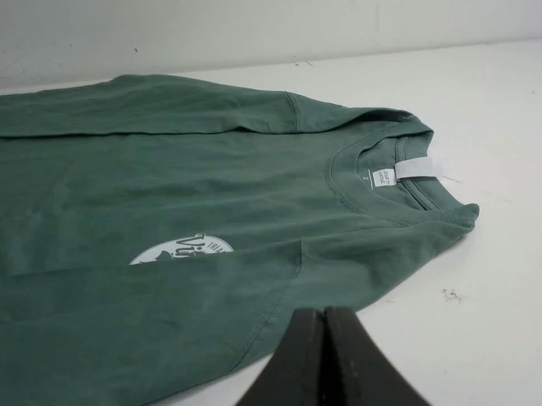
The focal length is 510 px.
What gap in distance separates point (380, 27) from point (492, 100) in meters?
0.228

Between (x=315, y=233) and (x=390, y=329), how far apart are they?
90 mm

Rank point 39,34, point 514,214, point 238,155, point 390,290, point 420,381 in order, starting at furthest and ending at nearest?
1. point 39,34
2. point 238,155
3. point 514,214
4. point 390,290
5. point 420,381

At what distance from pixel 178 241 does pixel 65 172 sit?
6.19 inches

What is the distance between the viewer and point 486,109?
0.539 meters

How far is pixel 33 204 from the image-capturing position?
0.413m

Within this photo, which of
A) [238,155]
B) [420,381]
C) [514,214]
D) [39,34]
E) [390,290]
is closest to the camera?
[420,381]

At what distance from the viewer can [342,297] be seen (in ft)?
1.020

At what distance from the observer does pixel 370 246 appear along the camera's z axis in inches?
13.16

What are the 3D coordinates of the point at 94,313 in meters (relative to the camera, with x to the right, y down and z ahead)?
(-0.103, 0.065, 0.307)

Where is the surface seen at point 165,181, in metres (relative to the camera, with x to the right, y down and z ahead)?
(-0.087, -0.018, 0.429)

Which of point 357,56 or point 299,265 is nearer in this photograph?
point 299,265

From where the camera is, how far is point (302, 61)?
2.432 feet

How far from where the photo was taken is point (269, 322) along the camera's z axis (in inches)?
11.61

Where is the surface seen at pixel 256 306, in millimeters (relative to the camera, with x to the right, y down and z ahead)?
(-8, 62, 304)

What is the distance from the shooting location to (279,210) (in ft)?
1.257

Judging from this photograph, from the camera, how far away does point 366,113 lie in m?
0.516

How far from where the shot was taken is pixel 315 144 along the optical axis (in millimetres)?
486

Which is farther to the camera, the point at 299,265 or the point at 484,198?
the point at 484,198

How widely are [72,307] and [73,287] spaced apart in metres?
0.017

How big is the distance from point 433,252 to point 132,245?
0.677ft

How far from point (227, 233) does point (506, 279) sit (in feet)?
0.616
